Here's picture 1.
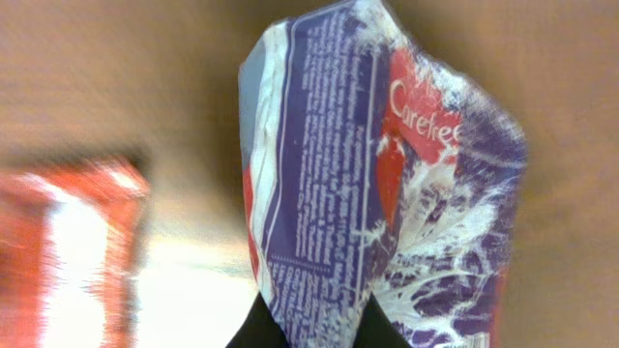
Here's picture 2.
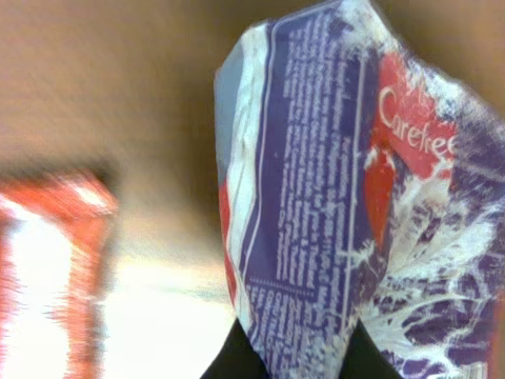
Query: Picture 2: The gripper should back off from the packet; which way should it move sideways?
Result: right
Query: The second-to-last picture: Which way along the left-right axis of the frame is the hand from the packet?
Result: right
